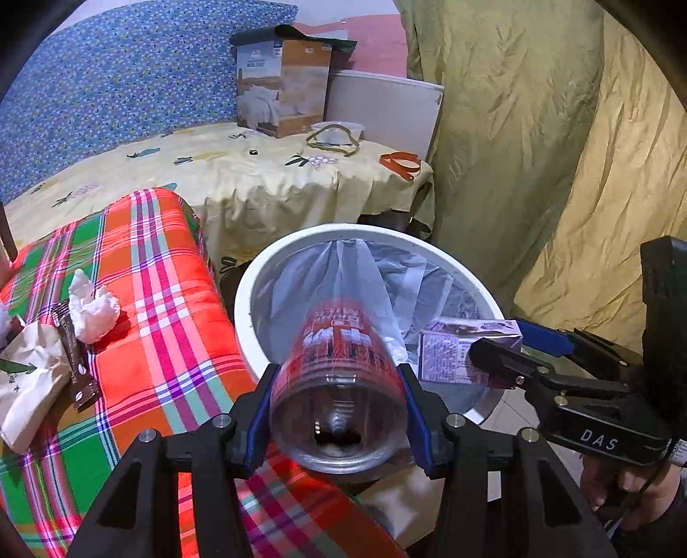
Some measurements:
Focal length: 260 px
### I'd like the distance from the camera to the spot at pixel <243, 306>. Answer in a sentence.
The scene depth at the spot at pixel <243, 306> is 7 inches.

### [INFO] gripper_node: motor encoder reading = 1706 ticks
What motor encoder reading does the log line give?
1706 ticks

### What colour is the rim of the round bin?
The rim of the bin is white.

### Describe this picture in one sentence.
A black gripper holds a clear bottle with a red label over a lined bin, next to a plaid-covered surface with crumpled rubbish on it, while a second gripper holds a small box and a bed stands behind.

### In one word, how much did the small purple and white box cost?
Unknown

